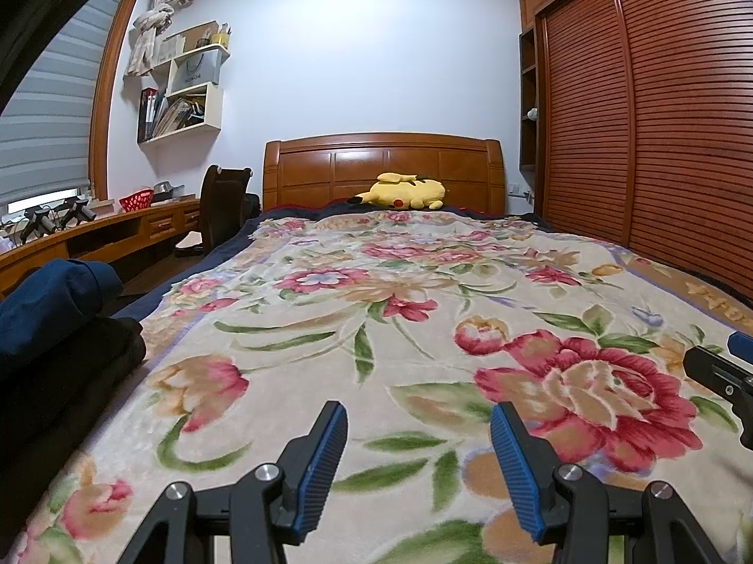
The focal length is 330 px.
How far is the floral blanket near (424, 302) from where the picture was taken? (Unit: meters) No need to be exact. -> roughly 0.56 m
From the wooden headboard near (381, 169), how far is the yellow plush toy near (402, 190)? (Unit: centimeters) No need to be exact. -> roughly 28 cm
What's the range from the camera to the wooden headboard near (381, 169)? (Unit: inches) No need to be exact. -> roughly 68 in
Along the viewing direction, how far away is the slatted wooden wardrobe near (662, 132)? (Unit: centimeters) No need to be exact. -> roughly 72 cm
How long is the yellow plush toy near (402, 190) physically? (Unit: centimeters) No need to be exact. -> roughly 39 cm
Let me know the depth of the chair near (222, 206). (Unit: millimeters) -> roughly 1122 mm
